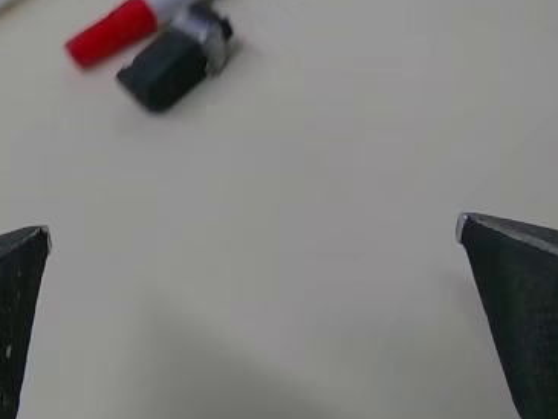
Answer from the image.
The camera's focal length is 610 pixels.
[request] Note to self: check how much farther point (54, 78) is from the camera than point (505, 279).
(a) 97.9 centimeters
(b) 21.0 centimeters
(c) 45.3 centimeters
(d) 9.7 centimeters
[reply] d
[request] farther from camera: point (505, 332) or point (58, 94)?
(a) point (505, 332)
(b) point (58, 94)
[reply] b
[request] Is it more than 8.6 centimeters from the camera to point (109, 14)?
(a) Yes
(b) No
[reply] a
[request] Give me the range from the camera to point (106, 101).
(a) 168.8 centimeters
(b) 18.5 centimeters
(c) 38.6 centimeters
(d) 80.7 centimeters
[reply] b
[request] Report the depth value at point (11, 392).
(a) 2.1 centimeters
(b) 7.9 centimeters
(c) 4.1 centimeters
[reply] b
